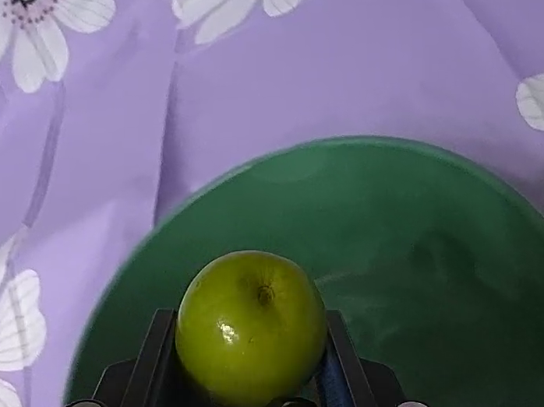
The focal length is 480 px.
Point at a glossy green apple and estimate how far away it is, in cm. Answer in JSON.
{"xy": [250, 329], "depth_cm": 9.2}
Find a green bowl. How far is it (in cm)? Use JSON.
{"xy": [524, 316], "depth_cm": 16.2}
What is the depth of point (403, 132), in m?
0.28
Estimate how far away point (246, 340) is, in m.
0.09
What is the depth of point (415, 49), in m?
0.32
